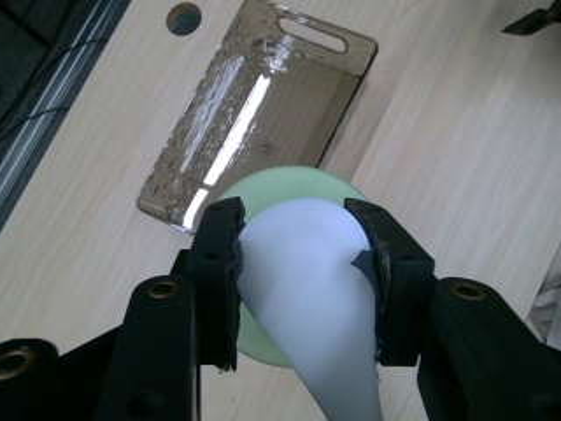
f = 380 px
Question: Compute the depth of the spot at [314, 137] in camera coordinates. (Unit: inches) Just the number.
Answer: 18.0

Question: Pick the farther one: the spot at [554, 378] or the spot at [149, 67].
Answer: spot at [149, 67]

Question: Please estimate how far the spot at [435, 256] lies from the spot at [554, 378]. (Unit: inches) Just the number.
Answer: 15.6

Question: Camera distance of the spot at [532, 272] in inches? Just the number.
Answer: 16.3

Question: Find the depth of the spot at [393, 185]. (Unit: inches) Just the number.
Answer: 17.4

